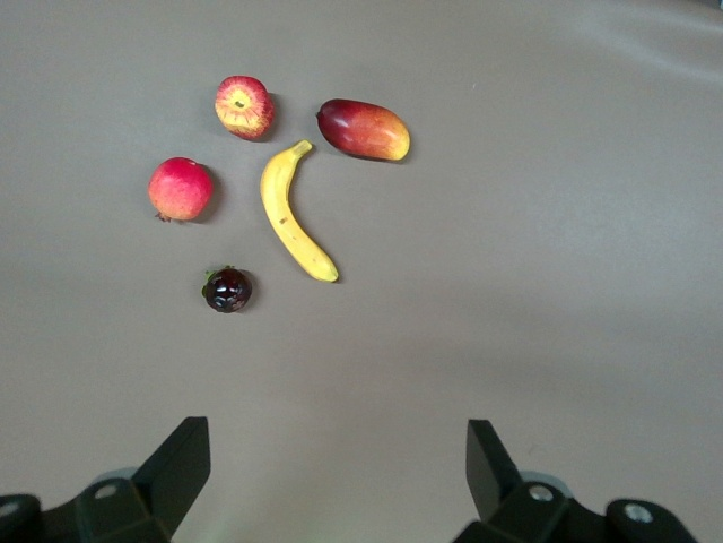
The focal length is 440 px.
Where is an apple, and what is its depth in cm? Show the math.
Pixel: (245, 108)
Edge pixels: (245, 77), (245, 138)
Size in the image = 138 - 77 = 61 px
Real size ≈ 7.2 cm
Depth = focal length * real size / size in the image = 440 * 7.2 / 61 = 51.9 cm
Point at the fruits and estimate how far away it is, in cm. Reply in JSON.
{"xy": [228, 291], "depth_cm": 57.3}
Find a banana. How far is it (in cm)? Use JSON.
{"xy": [288, 217], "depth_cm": 57.0}
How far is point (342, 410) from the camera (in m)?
0.643
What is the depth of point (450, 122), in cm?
58.7
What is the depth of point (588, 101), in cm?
58.2
